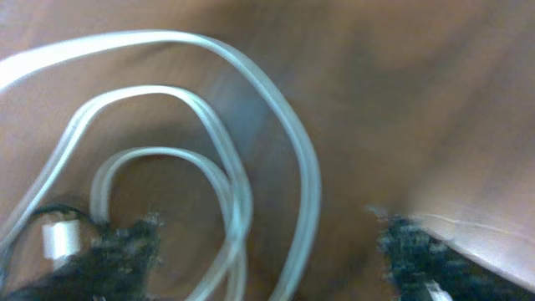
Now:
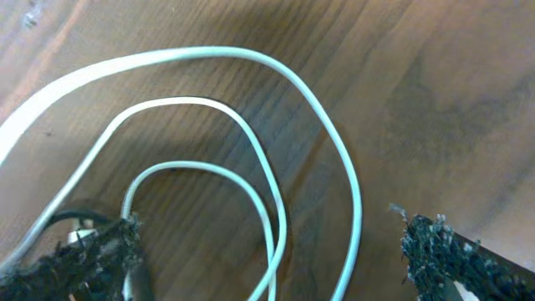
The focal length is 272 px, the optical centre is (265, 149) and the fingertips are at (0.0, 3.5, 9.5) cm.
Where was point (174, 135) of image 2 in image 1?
[142, 123]
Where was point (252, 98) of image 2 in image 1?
[212, 81]
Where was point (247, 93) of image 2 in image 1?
[208, 76]
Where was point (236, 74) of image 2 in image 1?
[195, 60]
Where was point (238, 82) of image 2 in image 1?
[198, 67]
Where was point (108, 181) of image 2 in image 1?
[84, 175]
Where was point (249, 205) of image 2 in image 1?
[210, 184]
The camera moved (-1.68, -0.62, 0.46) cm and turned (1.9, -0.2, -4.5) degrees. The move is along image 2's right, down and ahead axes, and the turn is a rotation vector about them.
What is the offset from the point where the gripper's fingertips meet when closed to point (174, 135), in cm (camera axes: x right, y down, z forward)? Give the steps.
In image 1: (142, 123)
Lens distortion: small
Without the rotation = (142, 123) rotated by (-1.9, 0.2, 4.5) degrees = (146, 123)
Parallax in x = 146 − 174 = -28 px
Pixels from centre = 146 − 265 = -119 px
Depth = (focal length × move right − pixels from centre × move ahead) ÷ parallax = (272 × (-1.68) − (-119) × 0.46) ÷ (-28) = (-456.96 − (-54.74)) ÷ (-28) = -402.22 ÷ (-28) = 14.4 cm
Right of the camera = (x − centre x) × depth ÷ focal length = (174 − 265) × 14.4 ÷ 272 = -4.8 cm
Down from the camera = (y − centre y) × depth ÷ focal length = (135 − 149) × 14.4 ÷ 272 = -0.7 cm
Offset = (right, down, depth) − fingertips = (-4.8, -0.7, 14.4) − (0.0, 3.5, 9.5) = (-4.8, -4.2, 4.9) cm
Between the fingers? no
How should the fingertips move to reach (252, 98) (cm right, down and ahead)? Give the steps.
In image 1: (212, 81)
Lens distortion: small
Without the rotation = (212, 81) rotated by (-1.9, 0.2, 4.5) degrees = (218, 87)
Parallax in x = 218 − 252 = -34 px
Pixels from centre = 218 − 265 = -47 px
Depth = (focal length × move right − pixels from centre × move ahead) ÷ parallax = (272 × (-1.68) − (-47) × 0.46) ÷ (-34) = (-456.96 − (-21.62)) ÷ (-34) = -435.34 ÷ (-34) = 12.8 cm
Right of the camera = (x − centre x) × depth ÷ focal length = (252 − 265) × 12.8 ÷ 272 = -0.6 cm
Down from the camera = (y − centre y) × depth ÷ focal length = (98 − 149) × 12.8 ÷ 272 = -2.4 cm
Offset = (right, down, depth) − fingertips = (-0.6, -2.4, 12.8) − (0.0, 3.5, 9.5) = (-0.6, -5.9, 3.3) cm
Between the fingers? no
